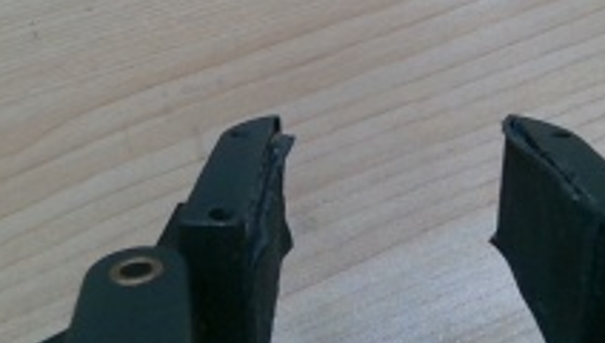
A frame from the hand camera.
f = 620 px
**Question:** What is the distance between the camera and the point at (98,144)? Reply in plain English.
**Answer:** Roughly 18 centimeters from the viewpoint.

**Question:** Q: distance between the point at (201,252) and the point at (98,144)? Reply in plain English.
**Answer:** Estimated: 11 centimeters.

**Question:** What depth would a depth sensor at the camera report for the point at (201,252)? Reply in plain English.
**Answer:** Close to 8 centimeters.

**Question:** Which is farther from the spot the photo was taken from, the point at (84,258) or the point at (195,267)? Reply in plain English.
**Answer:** The point at (84,258) is deeper.

